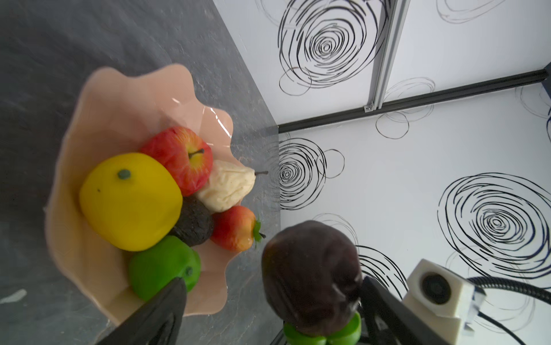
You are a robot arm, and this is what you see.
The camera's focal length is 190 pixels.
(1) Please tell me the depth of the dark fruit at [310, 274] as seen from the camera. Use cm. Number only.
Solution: 9.0
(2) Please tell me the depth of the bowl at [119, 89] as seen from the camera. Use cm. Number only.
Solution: 15.4
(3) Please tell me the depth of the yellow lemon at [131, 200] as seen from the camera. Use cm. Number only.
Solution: 12.3
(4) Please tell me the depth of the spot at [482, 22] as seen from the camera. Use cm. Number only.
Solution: 52.3
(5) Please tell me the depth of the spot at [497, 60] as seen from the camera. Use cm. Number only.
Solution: 62.8
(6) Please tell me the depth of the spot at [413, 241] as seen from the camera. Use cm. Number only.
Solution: 63.9
